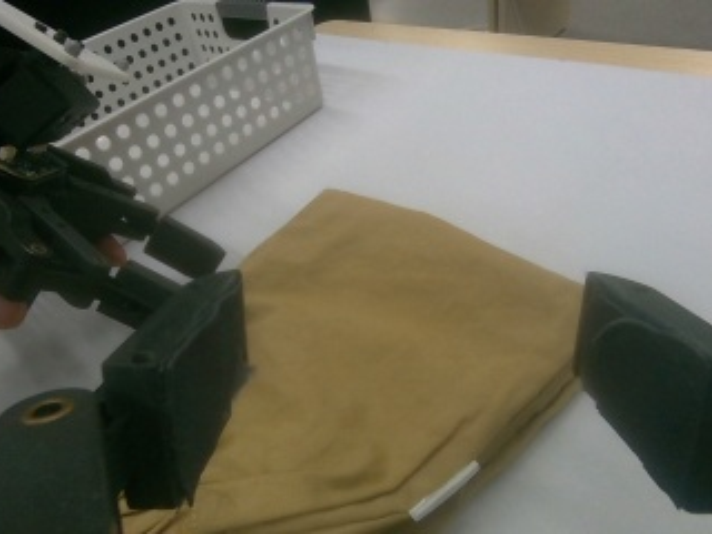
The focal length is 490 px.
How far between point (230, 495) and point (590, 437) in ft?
0.467

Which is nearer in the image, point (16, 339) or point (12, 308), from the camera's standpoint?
point (12, 308)

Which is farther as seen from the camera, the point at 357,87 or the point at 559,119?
the point at 357,87

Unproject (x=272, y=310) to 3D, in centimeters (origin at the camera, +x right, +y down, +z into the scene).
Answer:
(-4.3, 2.2, 25.1)

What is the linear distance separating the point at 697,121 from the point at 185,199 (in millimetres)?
368

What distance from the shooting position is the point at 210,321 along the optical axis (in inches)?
2.98

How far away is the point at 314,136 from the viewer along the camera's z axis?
40.8 cm

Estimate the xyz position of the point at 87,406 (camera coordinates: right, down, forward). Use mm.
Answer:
(-35, 18, 63)

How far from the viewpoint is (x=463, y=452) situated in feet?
0.603

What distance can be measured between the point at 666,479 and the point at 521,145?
30.3cm

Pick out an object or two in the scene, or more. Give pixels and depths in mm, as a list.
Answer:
- cloth (383,345): 226 mm

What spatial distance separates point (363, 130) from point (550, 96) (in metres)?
0.153

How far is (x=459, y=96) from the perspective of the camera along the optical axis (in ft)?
1.349

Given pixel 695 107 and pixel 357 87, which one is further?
pixel 357 87

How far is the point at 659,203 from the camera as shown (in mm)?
273

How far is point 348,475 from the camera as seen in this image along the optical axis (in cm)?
18.3

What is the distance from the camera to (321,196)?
0.302 meters

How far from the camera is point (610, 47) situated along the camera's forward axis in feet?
1.506
